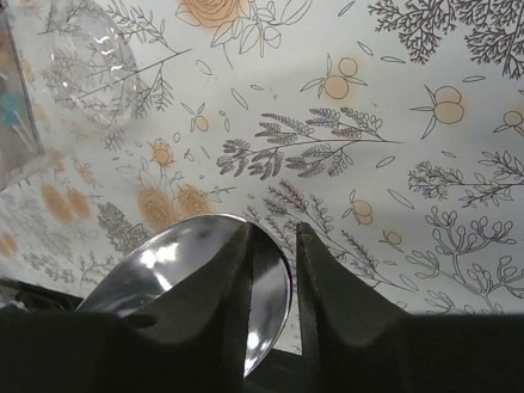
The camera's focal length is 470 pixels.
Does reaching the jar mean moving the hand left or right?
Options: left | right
left
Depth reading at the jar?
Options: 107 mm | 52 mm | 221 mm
221 mm
